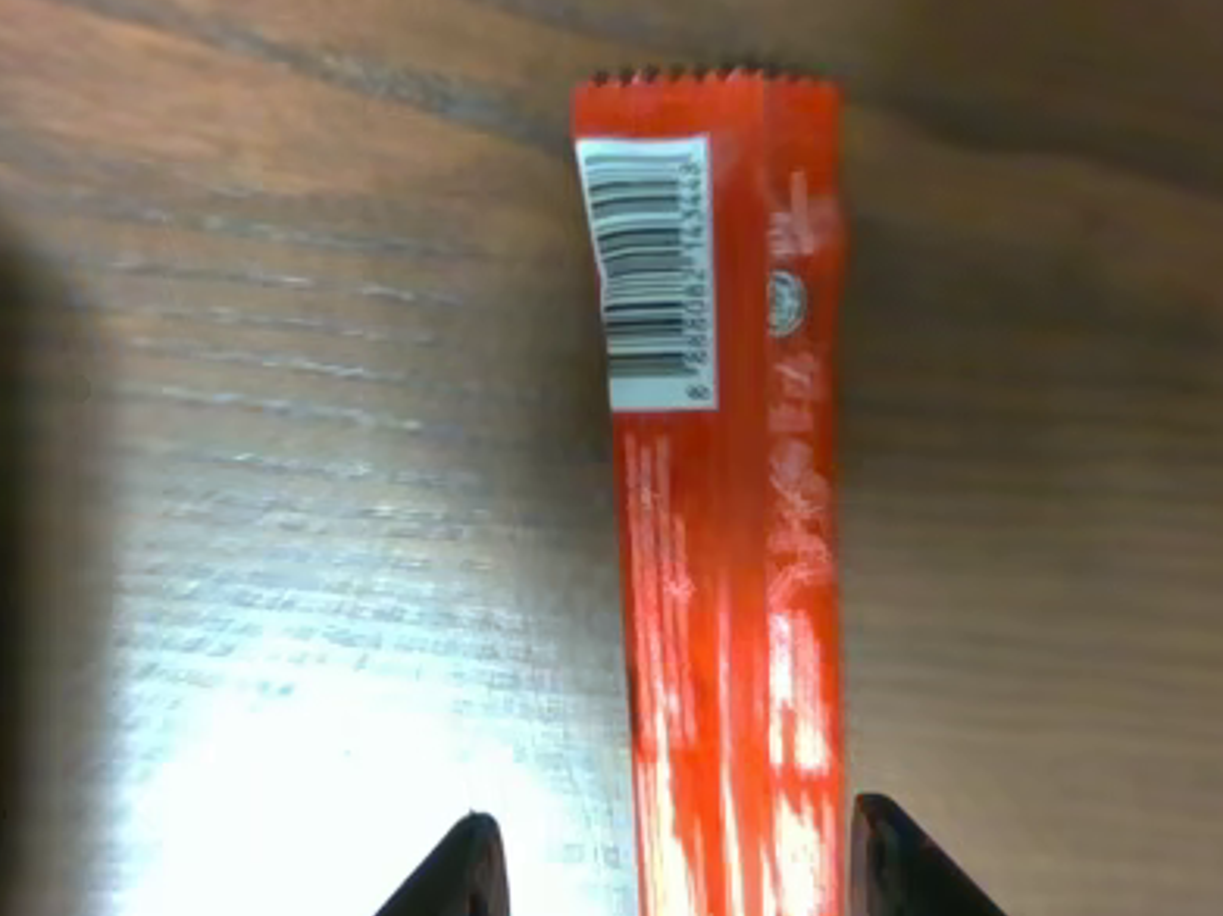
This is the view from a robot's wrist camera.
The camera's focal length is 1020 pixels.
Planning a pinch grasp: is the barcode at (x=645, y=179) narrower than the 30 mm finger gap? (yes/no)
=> yes
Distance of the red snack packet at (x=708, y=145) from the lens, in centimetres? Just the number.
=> 12.3
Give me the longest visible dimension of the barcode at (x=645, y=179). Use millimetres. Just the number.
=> 32
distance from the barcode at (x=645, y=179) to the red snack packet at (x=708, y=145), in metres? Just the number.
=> 0.009
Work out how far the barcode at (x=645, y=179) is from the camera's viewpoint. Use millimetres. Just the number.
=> 123
